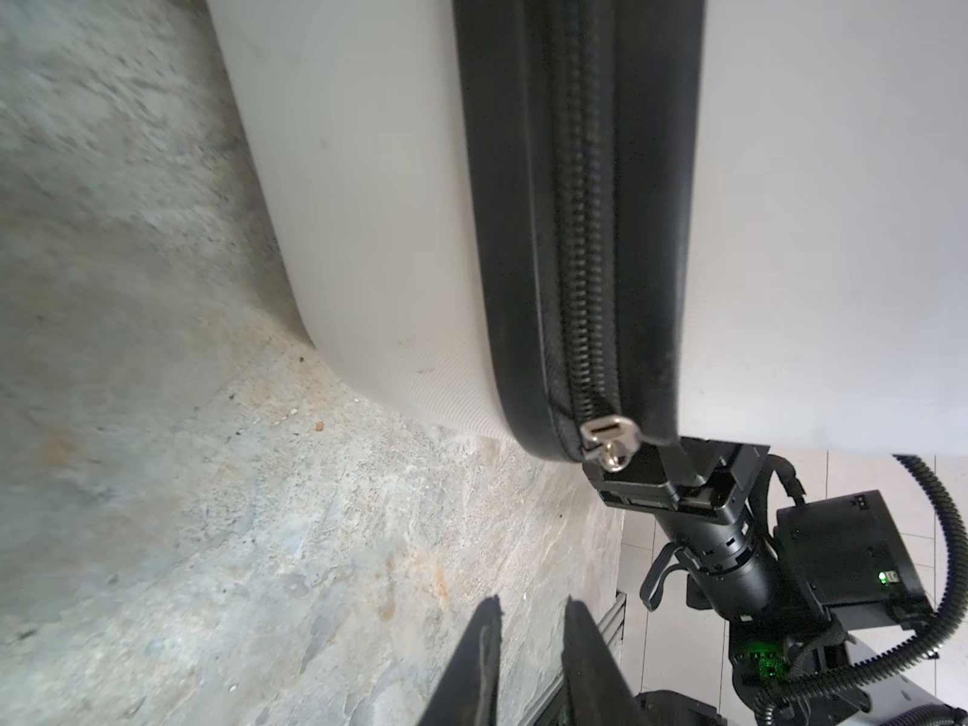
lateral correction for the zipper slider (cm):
right by 1.8
